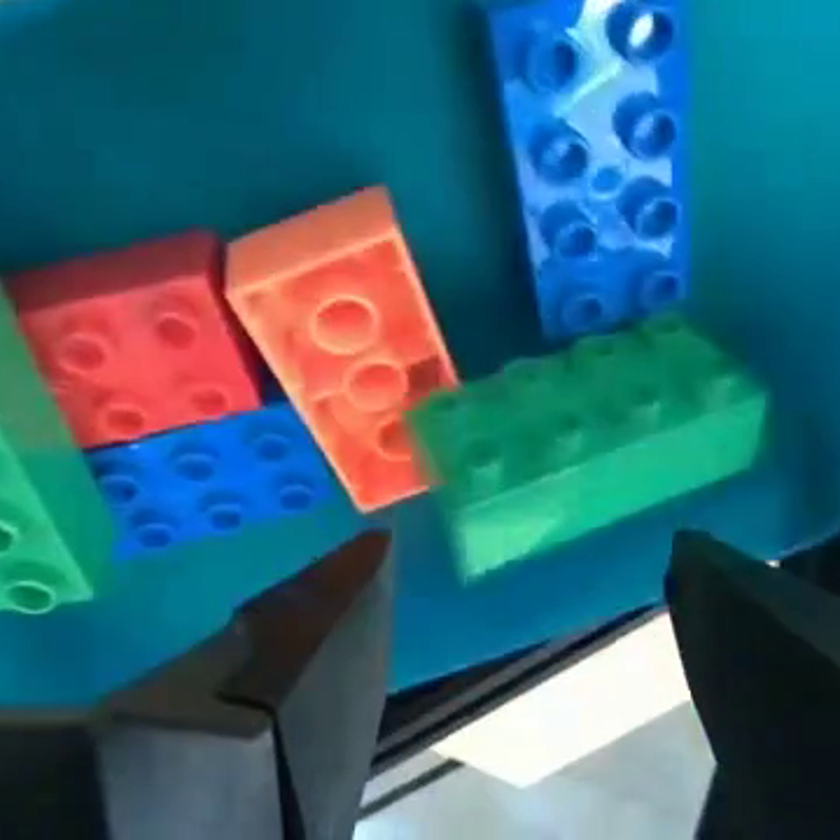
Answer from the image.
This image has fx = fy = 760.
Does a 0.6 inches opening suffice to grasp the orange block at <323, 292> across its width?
No.
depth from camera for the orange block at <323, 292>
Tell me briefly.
Roughly 5.2 inches.
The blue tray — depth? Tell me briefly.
That's 5.0 inches.
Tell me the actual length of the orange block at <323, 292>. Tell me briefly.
About 2.5 inches.
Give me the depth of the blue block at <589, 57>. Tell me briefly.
It's about 4.6 inches away.
